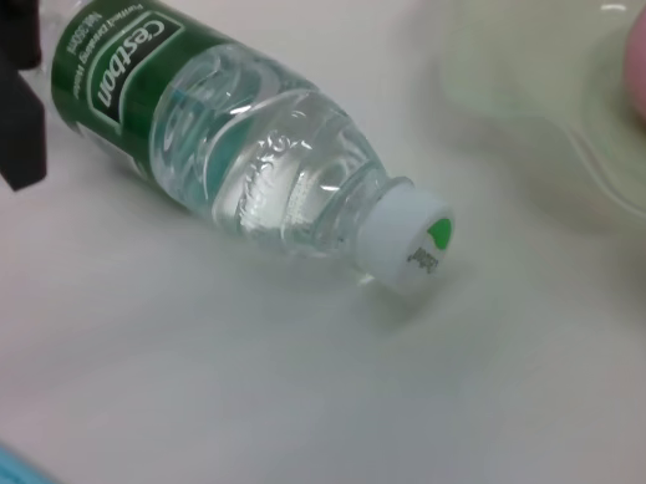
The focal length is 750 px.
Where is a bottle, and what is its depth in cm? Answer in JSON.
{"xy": [229, 131], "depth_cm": 24.2}
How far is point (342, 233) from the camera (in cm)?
24.1
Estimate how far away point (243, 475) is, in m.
0.23
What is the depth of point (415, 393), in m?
0.24
